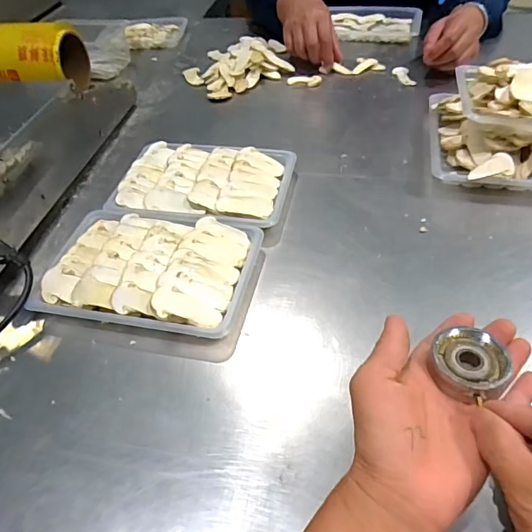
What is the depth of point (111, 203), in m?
0.54
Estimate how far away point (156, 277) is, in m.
0.45
